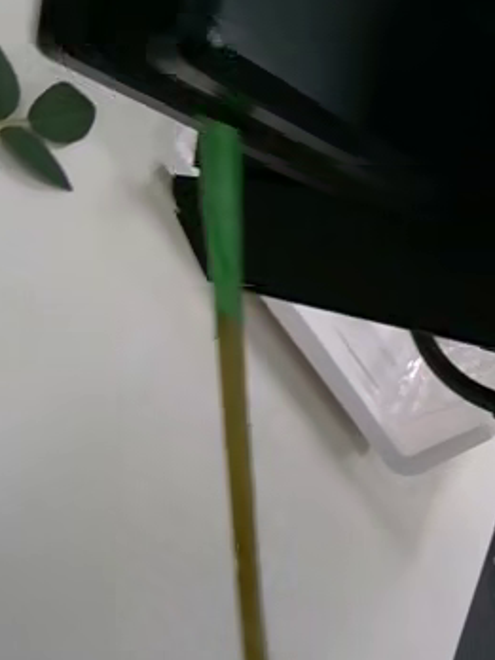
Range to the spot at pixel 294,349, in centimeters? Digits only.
64.6
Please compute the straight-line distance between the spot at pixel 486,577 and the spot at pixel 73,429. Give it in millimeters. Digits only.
1909
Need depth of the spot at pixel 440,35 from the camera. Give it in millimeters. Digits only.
90
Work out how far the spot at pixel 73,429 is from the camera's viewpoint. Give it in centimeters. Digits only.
46.5
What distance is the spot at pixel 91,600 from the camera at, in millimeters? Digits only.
431
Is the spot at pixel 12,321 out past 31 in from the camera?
no
